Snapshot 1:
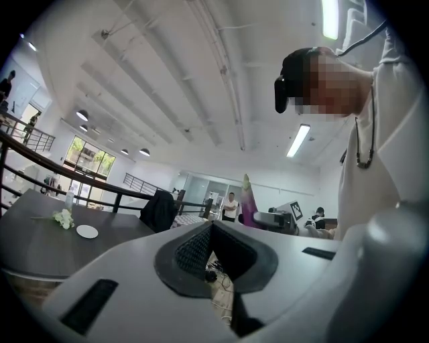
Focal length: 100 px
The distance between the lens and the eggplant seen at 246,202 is 26 cm.
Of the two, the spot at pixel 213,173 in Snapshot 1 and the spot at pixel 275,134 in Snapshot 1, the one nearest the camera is the spot at pixel 275,134 in Snapshot 1.
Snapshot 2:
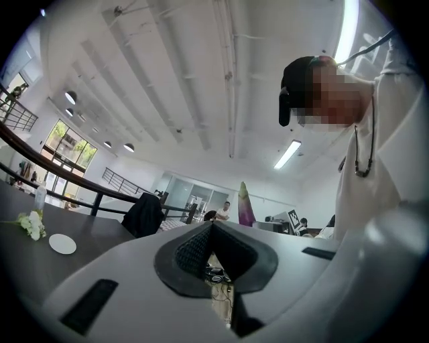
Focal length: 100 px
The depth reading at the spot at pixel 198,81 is 192 cm.
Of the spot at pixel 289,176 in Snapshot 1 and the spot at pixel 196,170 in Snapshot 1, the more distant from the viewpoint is the spot at pixel 196,170 in Snapshot 1.
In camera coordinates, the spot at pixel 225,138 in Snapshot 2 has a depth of 338 cm.
